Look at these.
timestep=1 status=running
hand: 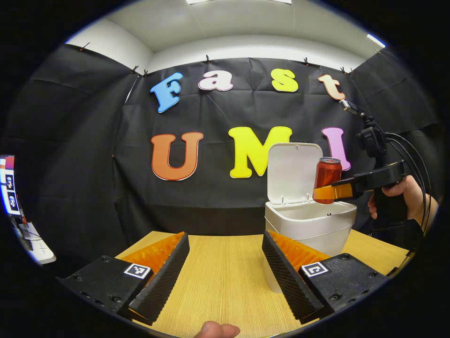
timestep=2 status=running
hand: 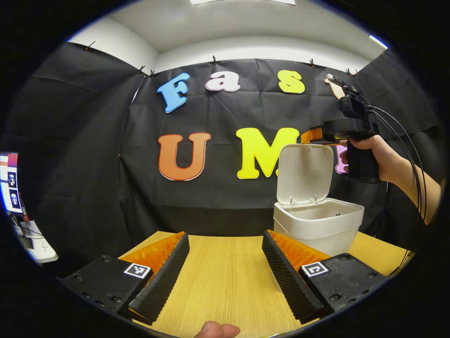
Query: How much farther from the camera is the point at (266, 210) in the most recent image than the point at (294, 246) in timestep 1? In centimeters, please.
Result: 58.4 cm.
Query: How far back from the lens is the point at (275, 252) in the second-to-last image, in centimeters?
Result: 10.1 cm.
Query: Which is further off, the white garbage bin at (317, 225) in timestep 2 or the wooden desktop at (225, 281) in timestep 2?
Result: The wooden desktop.
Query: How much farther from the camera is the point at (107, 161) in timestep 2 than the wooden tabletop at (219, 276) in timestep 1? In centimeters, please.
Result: 24.4 cm.
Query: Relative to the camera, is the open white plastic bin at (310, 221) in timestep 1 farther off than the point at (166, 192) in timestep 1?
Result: No.
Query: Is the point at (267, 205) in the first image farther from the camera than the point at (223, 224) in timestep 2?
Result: No.
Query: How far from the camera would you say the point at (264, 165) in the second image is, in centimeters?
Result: 72.4 cm.
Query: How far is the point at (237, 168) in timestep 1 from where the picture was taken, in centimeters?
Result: 73.0 cm.
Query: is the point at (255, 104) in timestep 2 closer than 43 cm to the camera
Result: No.
